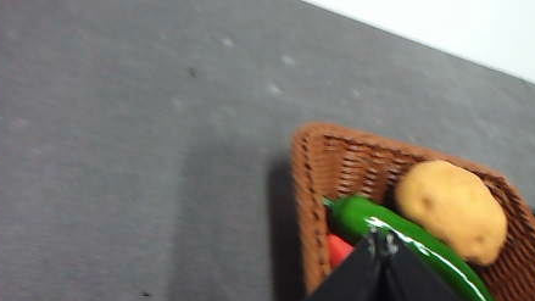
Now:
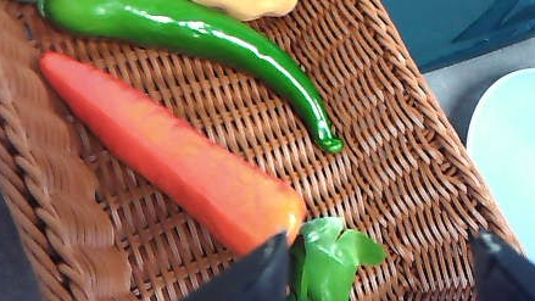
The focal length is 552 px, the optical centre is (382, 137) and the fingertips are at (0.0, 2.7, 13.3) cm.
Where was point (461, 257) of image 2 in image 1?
out of view
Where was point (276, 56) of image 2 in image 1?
[477, 285]
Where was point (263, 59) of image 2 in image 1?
[468, 283]
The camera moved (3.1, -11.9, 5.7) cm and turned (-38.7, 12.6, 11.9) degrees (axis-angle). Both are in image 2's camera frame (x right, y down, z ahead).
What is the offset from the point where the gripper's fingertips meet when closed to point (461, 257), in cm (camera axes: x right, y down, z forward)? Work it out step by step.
Match in image 1: out of view, so can't triangulate
Estimated depth ≈ 29.4 cm
Right of the camera = (x − centre x) × depth ÷ focal length = (461 − 382) × 29.4 ÷ 552 = 4.2 cm
Down from the camera = (y − centre y) × depth ÷ focal length = (257 − 137) × 29.4 ÷ 552 = 6.4 cm
Offset = (right, down, depth) − fingertips = (4.2, 6.4, 29.4) − (0.0, 2.7, 13.3) = (4.2, 3.7, 16.1) cm
Is that point where the fingertips would close? no
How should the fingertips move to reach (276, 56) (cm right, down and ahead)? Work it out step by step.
Match in image 1: (477, 285)
Lens distortion: small
Without the rotation = (477, 285) rotated by (38.7, -12.6, -11.9) degrees = (341, -115)
Parallax in y = -115 − 56 = -171 px
Pixels from centre = -115 − 137 = -252 px
Depth = (focal length × move down − pixels from centre × move ahead) ÷ parallax = (552 × (-11.9) − (-252) × 5.7) ÷ (-171) = (-6568.8 − (-1436.4)) ÷ (-171) = -5132.4 ÷ (-171) = 30.0 cm
Right of the camera = (x − centre x) × depth ÷ focal length = (276 − 382) × 30.0 ÷ 552 = -5.8 cm
Down from the camera = (y − centre y) × depth ÷ focal length = (56 − 137) × 30.0 ÷ 552 = -4.4 cm
Offset = (right, down, depth) − fingertips = (-5.8, -4.4, 30.0) − (0.0, 2.7, 13.3) = (-5.8, -7.1, 16.7) cm
Is that point where the fingertips would close? no
